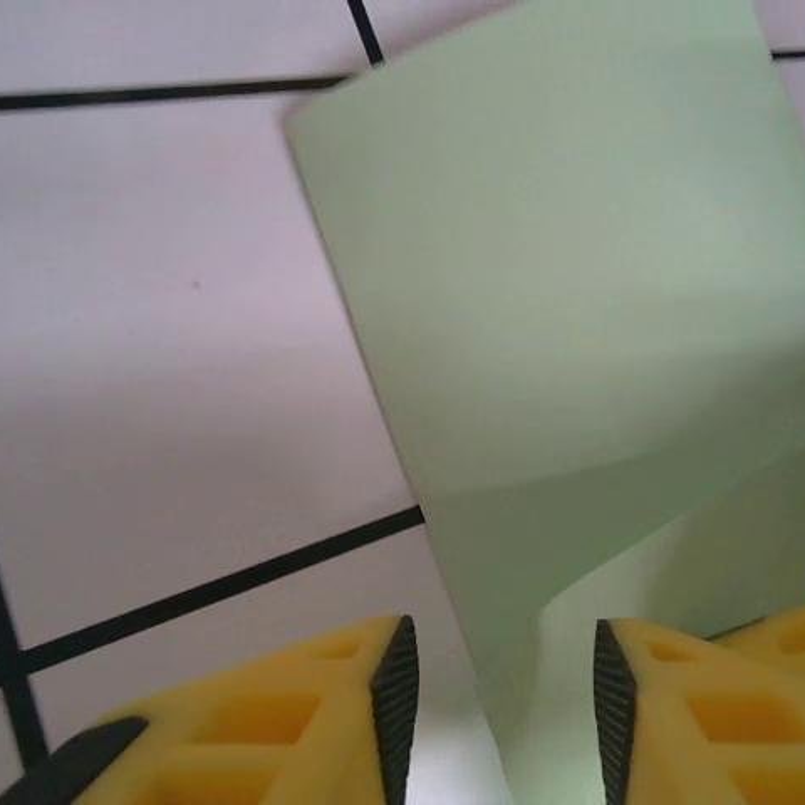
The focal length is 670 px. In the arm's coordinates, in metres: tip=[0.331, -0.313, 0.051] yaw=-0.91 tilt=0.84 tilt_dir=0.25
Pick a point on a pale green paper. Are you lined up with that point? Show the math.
Pale green paper: at (612, 322)
Going straight down, the gripper lands at: (417, 635)
Offset right in the picture ≈ 0.048 m
Offset up in the picture ≈ 0.073 m
Picture right, in the arm's axes = (cos(yaw), sin(yaw)) = (cos(-0.91), sin(-0.91)) = (0.614, -0.790)
Picture up, in the arm's axes = (-sin(yaw), cos(yaw)) = (0.790, 0.614)
Move = offset right × picture right + offset up × picture up = 0.048 × (0.614, -0.790) + 0.073 × (0.790, 0.614) = (0.087, 0.007) m
New position = tip + move = (0.331, -0.313) + (0.087, 0.007) = (0.418, -0.306) m
Distance to move = √(0.087² + 0.007²) = 0.087 m
Lined up (within 0.02 m)? 0.087 ≥ 0.02, so no
